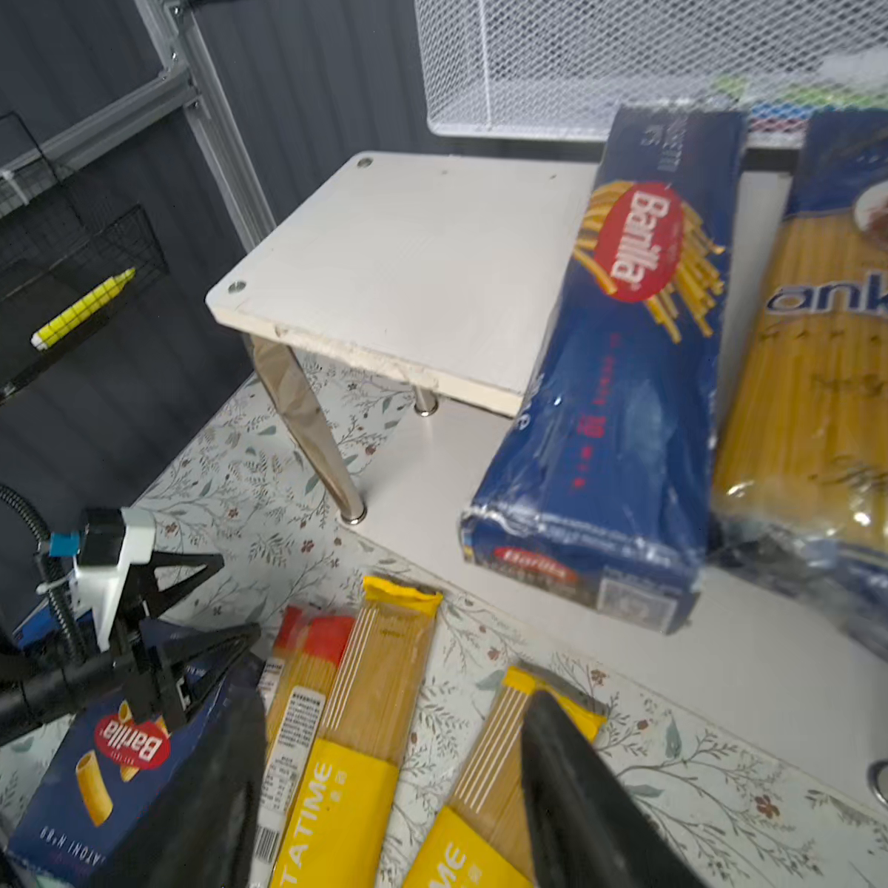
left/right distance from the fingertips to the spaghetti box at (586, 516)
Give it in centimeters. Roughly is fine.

Right: 6 cm.

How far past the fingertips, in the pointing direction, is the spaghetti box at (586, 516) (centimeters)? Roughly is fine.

6 cm.

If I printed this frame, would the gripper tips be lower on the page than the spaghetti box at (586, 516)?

Yes.

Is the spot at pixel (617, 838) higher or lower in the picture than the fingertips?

Lower.

